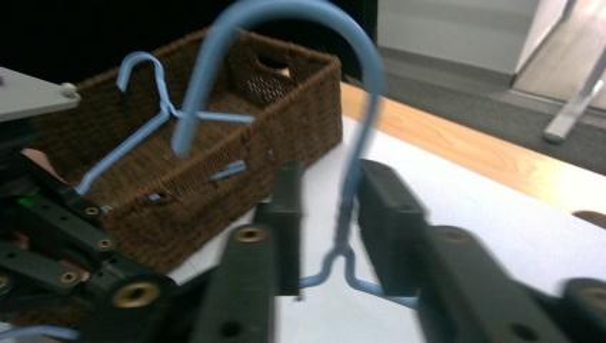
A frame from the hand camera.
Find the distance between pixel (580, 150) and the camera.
1.188 metres.

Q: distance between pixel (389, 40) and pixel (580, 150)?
1.101 metres.

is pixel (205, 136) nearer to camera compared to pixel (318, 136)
No.

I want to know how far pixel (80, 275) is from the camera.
0.152 metres.

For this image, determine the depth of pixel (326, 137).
0.399 metres.

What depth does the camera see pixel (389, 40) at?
1.834 metres.

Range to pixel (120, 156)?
0.473 metres.

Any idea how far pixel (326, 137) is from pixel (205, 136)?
0.200 metres.

